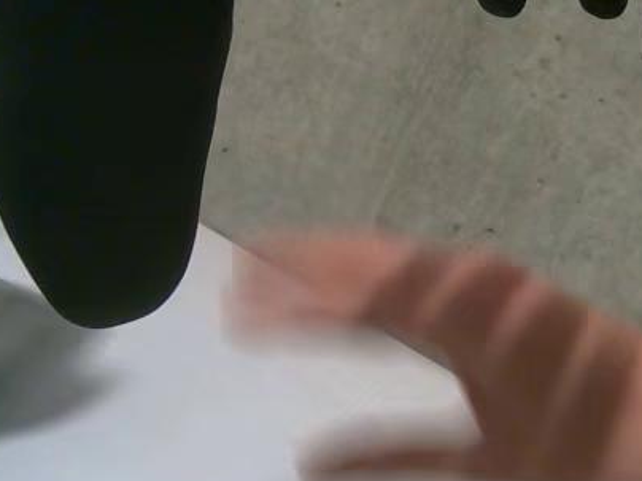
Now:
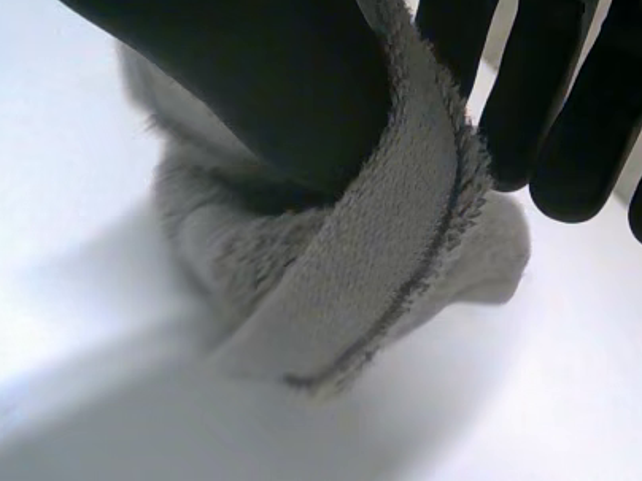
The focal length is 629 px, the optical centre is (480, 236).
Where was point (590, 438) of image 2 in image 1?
out of view
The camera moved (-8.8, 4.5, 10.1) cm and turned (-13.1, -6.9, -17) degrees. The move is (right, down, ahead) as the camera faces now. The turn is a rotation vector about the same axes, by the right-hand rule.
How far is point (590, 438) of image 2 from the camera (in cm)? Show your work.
In image 1: out of view, so can't triangulate
Depth ≈ 31.8 cm
